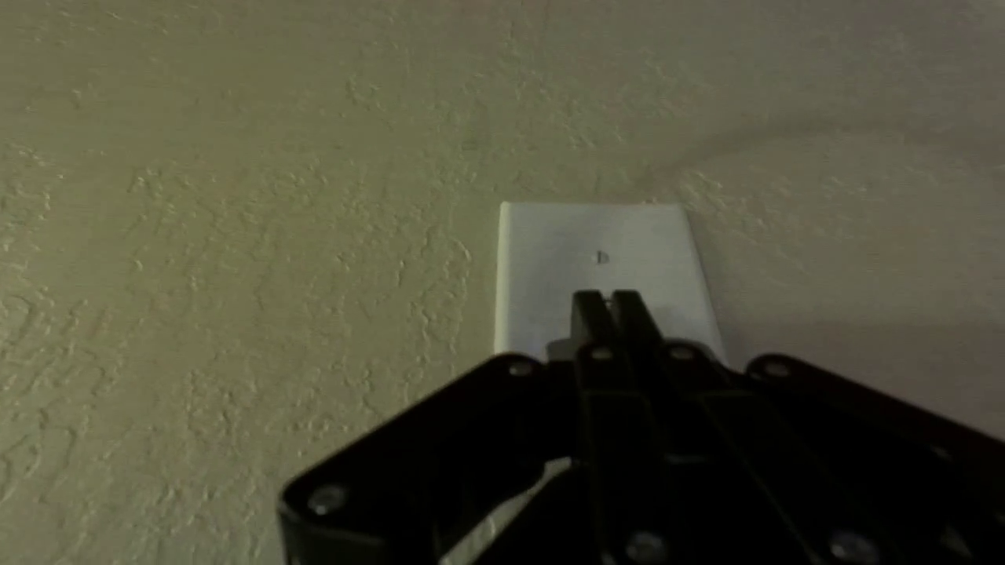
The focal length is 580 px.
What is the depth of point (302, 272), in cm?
23.2
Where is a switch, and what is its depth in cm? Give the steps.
Location: (561, 262)
Edge pixels: (496, 280), (706, 284)
Size in pixels = √((706 − 496)² + (284 − 280)²) = 210 px
Real size ≈ 8.1 cm
Distance from the camera = focal length × real size / size in pixels = 580 × 8.1 / 210 = 22.4 cm
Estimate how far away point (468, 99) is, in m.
0.309
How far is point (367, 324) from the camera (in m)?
0.215
